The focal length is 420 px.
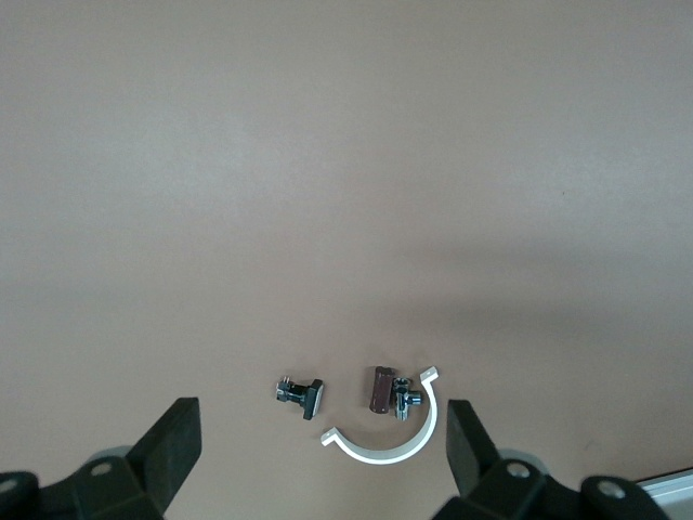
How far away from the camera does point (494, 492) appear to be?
0.097m

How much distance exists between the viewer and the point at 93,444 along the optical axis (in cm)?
63.4

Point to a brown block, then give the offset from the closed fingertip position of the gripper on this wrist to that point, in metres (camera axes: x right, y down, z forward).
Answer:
(378, 390), offset (0.051, 0.118, 0.436)

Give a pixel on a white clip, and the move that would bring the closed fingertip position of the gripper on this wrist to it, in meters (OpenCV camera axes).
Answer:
(378, 456), offset (0.053, 0.223, 0.457)

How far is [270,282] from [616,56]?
55.9cm

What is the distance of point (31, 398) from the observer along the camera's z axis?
2.044 feet

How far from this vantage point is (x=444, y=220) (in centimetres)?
58.5

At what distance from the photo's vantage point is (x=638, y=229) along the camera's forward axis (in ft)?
1.925

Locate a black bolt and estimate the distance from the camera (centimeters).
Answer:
(302, 395), 60.1 centimeters

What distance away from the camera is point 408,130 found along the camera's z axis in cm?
56.7

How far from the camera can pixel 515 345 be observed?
611 millimetres

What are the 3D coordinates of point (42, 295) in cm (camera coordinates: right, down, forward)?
(-44.4, 4.4, 60.1)

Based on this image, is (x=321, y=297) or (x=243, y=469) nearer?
(x=321, y=297)

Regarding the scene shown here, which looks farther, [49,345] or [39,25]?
[49,345]

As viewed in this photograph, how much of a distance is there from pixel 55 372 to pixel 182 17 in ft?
1.755

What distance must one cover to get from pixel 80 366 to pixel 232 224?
12.37 inches

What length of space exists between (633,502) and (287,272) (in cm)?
52.7

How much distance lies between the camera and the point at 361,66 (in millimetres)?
555

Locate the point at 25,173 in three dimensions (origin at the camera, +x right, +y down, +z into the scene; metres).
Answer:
(-0.449, -0.126, 0.576)

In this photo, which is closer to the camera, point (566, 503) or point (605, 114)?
point (566, 503)
